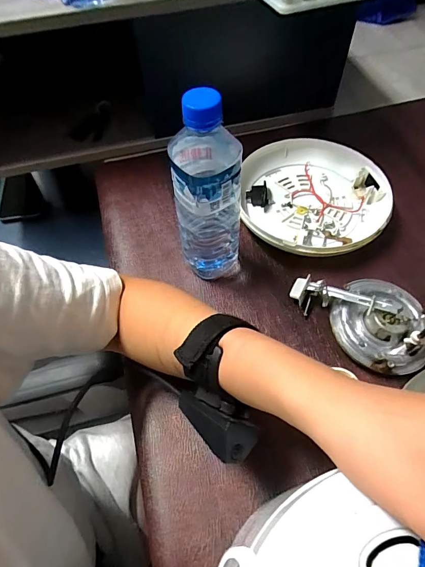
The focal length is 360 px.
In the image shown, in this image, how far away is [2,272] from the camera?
24.9 cm

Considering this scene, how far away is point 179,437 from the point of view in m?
0.354

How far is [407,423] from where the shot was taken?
0.546ft

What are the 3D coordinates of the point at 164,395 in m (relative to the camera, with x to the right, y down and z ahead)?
(-0.049, 0.115, 0.375)

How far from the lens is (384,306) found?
38.0 cm

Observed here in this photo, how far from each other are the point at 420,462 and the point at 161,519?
24.8 centimetres

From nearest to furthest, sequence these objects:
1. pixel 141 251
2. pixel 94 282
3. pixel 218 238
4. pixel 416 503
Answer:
pixel 416 503, pixel 94 282, pixel 218 238, pixel 141 251

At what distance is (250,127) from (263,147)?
93 mm

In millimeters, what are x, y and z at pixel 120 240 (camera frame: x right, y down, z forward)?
(-125, -59, 490)

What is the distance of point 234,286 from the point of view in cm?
45.2

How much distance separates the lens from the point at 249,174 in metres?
0.522

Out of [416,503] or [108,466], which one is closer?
[416,503]

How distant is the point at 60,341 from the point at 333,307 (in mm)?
285

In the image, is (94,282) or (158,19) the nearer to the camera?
(94,282)

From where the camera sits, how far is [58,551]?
10.93 inches

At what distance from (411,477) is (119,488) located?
1.484 ft

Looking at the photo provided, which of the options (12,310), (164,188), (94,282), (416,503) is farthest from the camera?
(164,188)

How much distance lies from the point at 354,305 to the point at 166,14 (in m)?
0.426

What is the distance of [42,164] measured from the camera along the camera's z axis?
544mm

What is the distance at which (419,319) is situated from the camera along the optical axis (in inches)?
15.84

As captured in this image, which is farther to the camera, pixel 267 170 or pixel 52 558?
pixel 267 170

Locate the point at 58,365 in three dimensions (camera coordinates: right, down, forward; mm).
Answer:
(-215, 115, 506)

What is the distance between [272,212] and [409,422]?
0.373 metres
